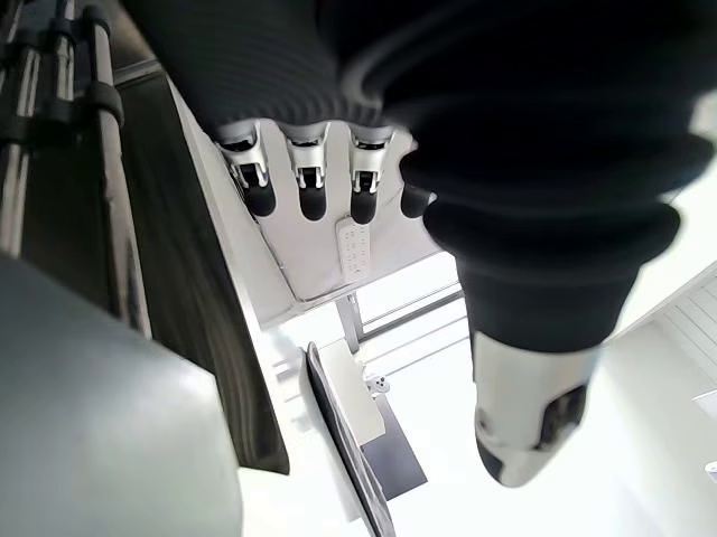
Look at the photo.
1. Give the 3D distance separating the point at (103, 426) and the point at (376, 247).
842 millimetres
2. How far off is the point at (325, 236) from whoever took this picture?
757 millimetres
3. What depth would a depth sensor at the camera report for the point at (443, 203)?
61 millimetres
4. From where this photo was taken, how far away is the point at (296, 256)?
764 millimetres
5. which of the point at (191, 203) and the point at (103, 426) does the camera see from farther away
the point at (191, 203)
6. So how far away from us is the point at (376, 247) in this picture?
880 millimetres
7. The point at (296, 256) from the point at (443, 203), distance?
723 millimetres
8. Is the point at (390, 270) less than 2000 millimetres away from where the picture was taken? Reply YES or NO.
YES
